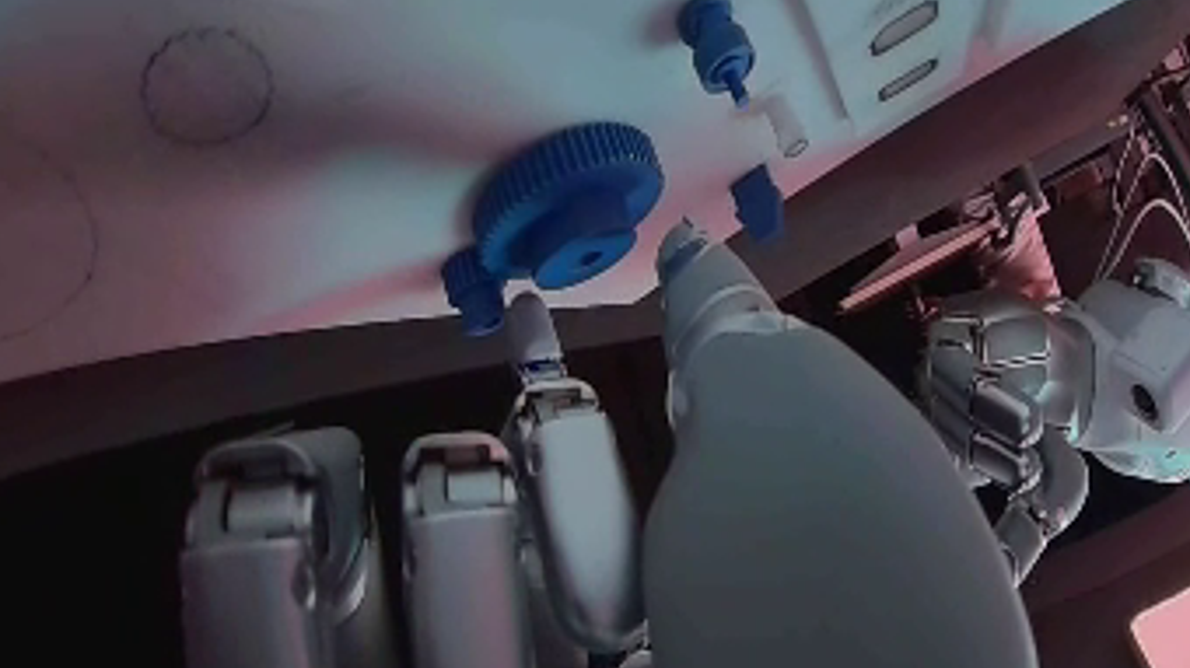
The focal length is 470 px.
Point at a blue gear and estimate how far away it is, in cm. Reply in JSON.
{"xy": [568, 208], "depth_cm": 12.5}
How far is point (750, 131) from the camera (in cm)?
16.2
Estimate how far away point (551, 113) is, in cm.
10.8
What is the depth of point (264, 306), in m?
0.11
